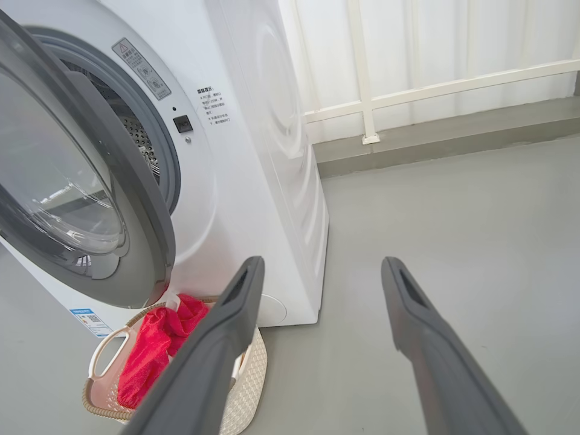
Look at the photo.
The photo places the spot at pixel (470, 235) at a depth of 73.4 cm.
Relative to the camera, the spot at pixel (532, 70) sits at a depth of 102.0 cm.
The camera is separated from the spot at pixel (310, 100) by 122.8 cm.
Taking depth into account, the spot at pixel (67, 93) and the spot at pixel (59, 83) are 1.0 cm apart.
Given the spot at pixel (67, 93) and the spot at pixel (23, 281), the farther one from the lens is the spot at pixel (23, 281).
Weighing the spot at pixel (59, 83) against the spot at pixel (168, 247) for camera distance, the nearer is the spot at pixel (59, 83).
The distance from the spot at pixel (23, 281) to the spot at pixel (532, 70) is 215.2 cm.
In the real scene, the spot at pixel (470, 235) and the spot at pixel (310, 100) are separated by 82.0 cm, point to point.
